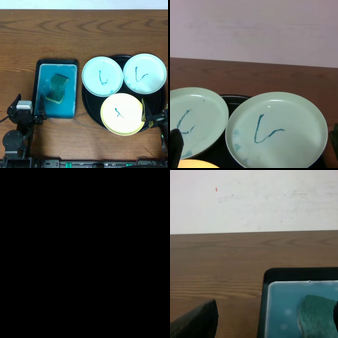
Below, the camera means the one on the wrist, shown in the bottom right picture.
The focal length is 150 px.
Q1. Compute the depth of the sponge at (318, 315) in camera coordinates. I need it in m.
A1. 0.234

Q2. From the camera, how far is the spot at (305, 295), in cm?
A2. 30.1

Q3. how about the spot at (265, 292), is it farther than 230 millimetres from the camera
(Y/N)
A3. Y.

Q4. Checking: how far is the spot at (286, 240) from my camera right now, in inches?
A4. 20.8

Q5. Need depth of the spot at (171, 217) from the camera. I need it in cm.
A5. 62.0

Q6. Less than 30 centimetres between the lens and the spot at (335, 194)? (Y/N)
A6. N.

